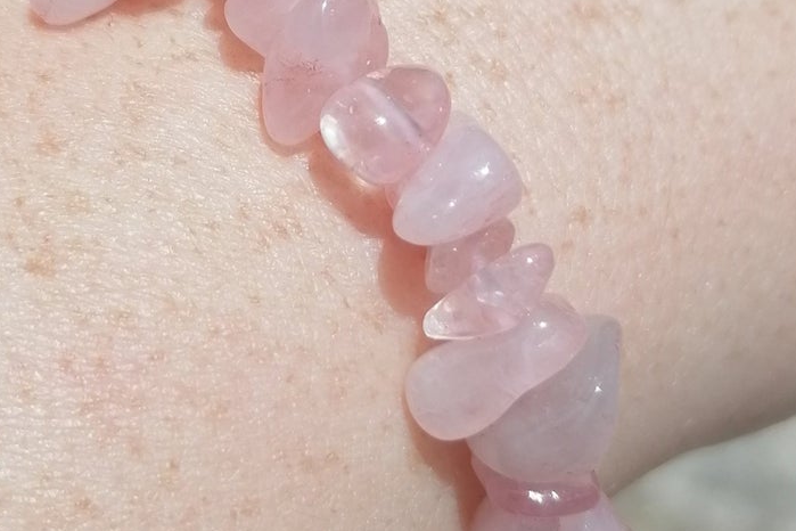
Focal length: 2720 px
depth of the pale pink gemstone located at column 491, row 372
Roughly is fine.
Approximately 15 cm.
